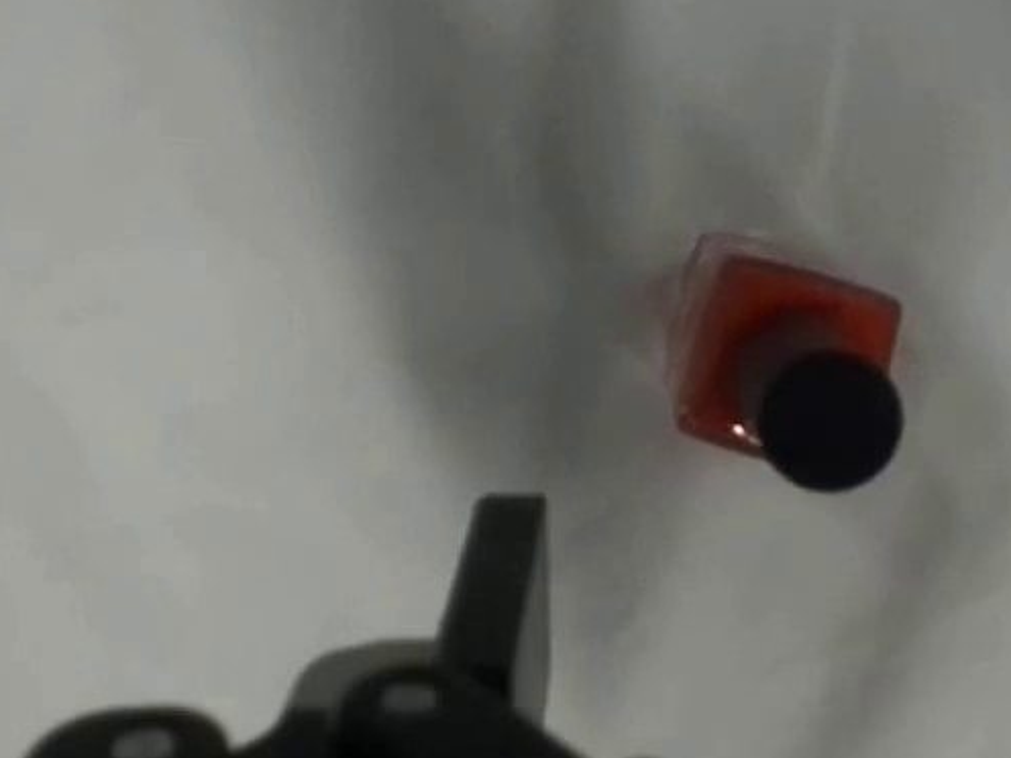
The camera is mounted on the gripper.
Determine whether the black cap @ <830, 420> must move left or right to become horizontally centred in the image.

left

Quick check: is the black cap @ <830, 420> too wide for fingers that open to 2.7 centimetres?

no

